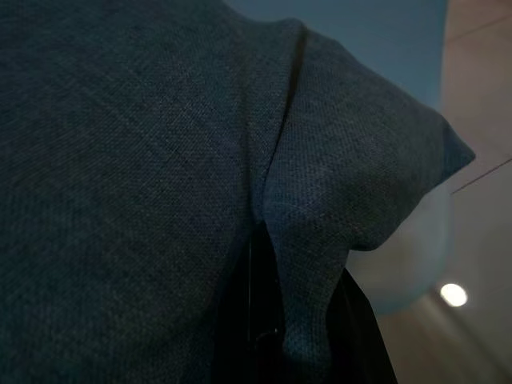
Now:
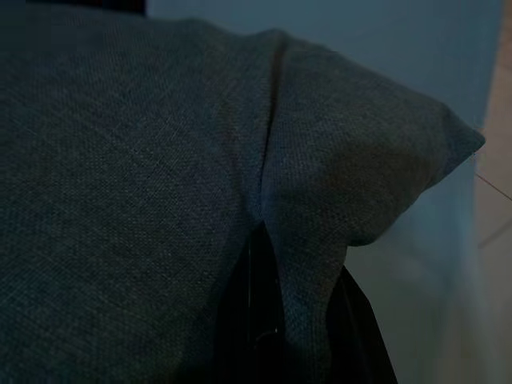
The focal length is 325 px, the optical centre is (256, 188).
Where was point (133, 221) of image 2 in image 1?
moved
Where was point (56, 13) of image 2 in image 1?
out of view
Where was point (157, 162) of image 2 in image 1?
moved
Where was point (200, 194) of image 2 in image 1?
moved
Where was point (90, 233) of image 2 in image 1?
moved
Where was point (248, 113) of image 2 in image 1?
moved
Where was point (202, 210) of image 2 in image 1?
moved
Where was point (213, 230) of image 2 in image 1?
moved
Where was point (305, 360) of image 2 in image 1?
on the gripper
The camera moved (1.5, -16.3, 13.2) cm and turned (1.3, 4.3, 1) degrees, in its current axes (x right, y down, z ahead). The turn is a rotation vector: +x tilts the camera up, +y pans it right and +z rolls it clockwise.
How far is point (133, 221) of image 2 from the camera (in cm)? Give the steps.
Same point in image 1: it moved, so can't triangulate
Depth by eye ~ 9.1 cm
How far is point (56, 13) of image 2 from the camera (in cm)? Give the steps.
Same point in image 1: out of view, so can't triangulate
Depth by eye ~ 12.1 cm
